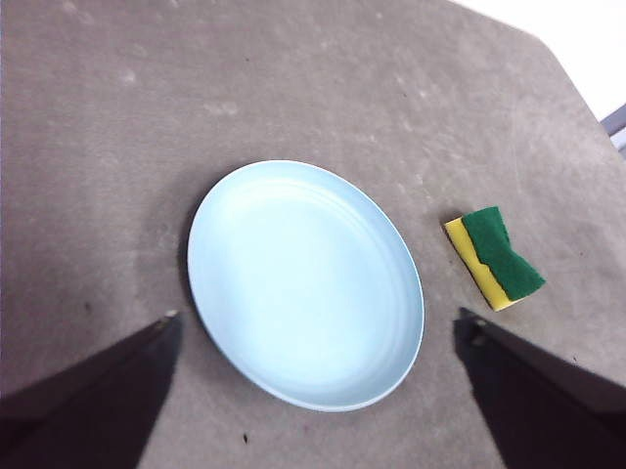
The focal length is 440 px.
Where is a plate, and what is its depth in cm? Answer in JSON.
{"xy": [305, 278], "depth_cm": 35.5}
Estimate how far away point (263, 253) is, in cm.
34.6
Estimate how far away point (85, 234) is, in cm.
28.8
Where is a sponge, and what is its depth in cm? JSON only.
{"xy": [505, 277], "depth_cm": 44.5}
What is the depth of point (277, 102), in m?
0.45
